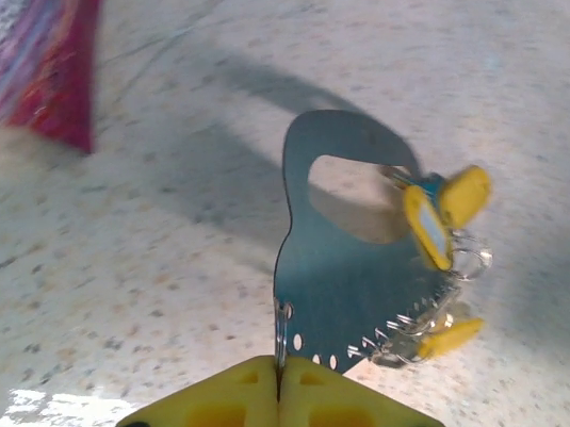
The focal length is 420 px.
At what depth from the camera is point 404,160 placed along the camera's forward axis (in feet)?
0.67

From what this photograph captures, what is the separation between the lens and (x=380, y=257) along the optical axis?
19.1cm

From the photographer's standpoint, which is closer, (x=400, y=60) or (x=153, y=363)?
(x=153, y=363)

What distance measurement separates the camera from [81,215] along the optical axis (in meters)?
0.13

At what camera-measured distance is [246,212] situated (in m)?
0.16

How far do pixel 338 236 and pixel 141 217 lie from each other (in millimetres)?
83

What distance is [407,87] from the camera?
205 millimetres

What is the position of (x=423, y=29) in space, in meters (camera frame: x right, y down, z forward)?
(0.069, -0.092, 0.210)

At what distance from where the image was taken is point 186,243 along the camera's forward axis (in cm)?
15.1

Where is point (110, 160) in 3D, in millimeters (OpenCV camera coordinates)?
(-59, -18, 138)

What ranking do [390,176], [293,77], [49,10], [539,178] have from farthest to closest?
[539,178] > [390,176] > [293,77] > [49,10]

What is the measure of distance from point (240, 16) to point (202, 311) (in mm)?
114

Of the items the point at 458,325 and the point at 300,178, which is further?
the point at 458,325

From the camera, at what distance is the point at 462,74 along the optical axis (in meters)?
0.23

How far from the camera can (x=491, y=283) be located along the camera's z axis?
24.1 centimetres

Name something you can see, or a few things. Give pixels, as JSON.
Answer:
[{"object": "keyring", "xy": [343, 282]}]

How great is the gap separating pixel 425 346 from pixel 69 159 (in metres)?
0.17

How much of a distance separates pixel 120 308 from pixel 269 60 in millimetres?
110
